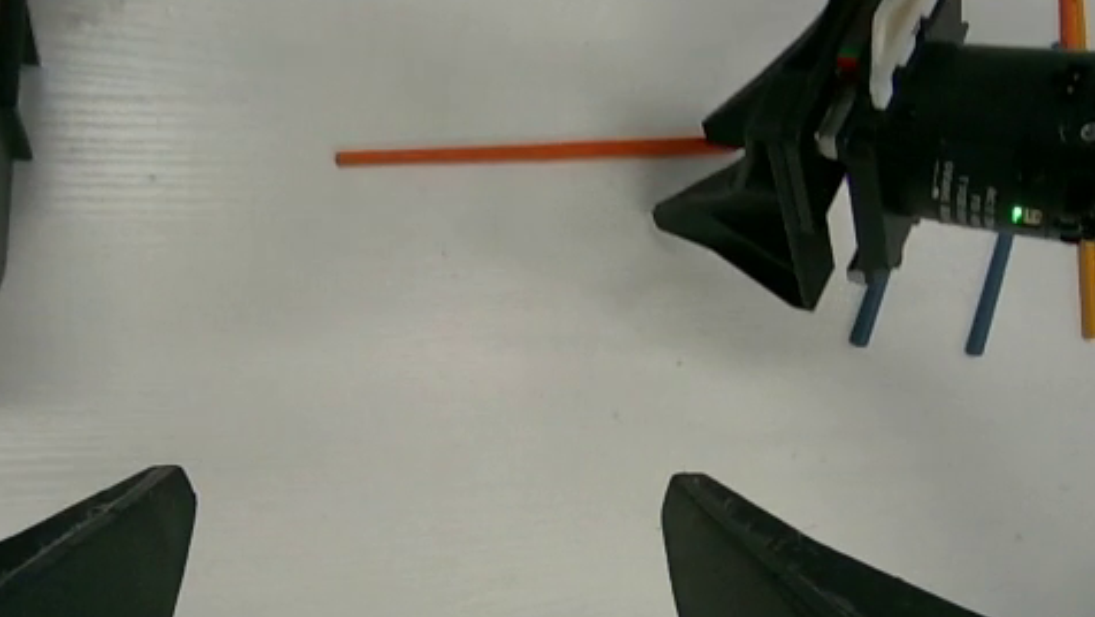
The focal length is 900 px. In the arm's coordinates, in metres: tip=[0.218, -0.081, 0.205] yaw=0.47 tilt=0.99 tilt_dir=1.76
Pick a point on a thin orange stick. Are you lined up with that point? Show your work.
Thin orange stick: at (656, 146)
Where the gripper would land, going straight down: (242, 456)
Gap right in the picture: about 0.175 m
Gap up in the picture: about 0.134 m
Picture right, in the arm's axes = (cos(yaw), sin(yaw)) = (cos(0.47), sin(0.47)) = (0.892, 0.453)
Picture up, in the arm's axes = (-sin(yaw), cos(yaw)) = (-0.453, 0.892)
Move = gap right * picture right + gap up * picture up = 0.175 * (0.892, 0.453) + 0.134 * (-0.453, 0.892) = (0.095, 0.199) m
Goal = tip + move = (0.218, -0.081) + (0.095, 0.199) = (0.313, 0.118) m
Distance to move = sqrt(0.095^2 + 0.199^2) = 0.221 m
Lined up (within 0.02 m)? 0.221 >= 0.02, so no
